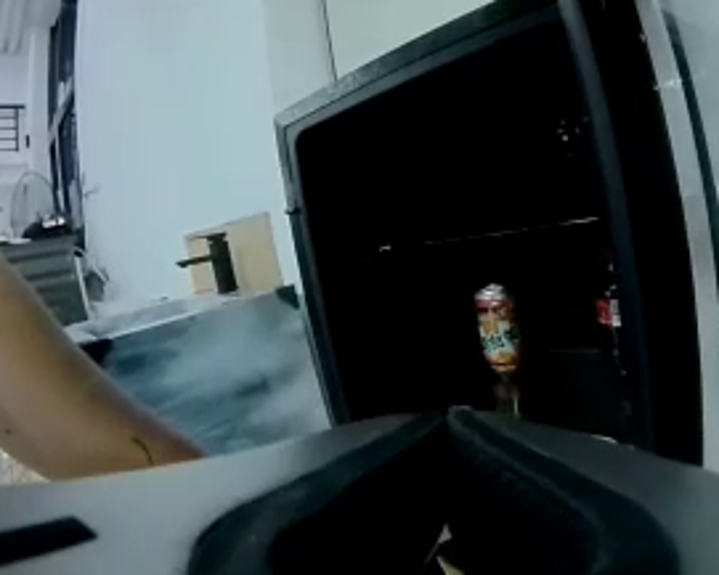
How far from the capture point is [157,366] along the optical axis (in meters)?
0.827

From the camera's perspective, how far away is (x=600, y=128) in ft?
0.510

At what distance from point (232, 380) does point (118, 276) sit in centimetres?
187.8

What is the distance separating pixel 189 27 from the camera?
1.315m

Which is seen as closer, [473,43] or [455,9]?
[473,43]

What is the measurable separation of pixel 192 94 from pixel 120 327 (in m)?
0.943

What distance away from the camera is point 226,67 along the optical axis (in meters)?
1.179

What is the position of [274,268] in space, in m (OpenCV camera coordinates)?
(-0.245, -0.050, 1.177)

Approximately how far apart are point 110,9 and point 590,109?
2900 mm

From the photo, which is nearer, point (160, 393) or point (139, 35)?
point (160, 393)

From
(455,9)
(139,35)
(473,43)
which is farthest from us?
(139,35)

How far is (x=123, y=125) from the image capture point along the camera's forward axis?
1.920 meters

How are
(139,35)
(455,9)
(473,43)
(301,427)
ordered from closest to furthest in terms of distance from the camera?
(473,43) → (455,9) → (301,427) → (139,35)

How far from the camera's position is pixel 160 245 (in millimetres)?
1781

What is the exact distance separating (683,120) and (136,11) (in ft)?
7.843

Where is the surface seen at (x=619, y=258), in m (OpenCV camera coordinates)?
(0.125, -0.011, 0.169)

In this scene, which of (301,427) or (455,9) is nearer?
(455,9)

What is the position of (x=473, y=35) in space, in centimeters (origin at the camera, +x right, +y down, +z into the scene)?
(7.8, -18.4, 24.8)

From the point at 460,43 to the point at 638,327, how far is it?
23.4 cm

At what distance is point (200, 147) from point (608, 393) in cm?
142.5

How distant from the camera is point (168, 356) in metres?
0.843

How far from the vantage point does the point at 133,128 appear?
1.816 meters

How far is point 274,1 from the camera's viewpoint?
102.8cm
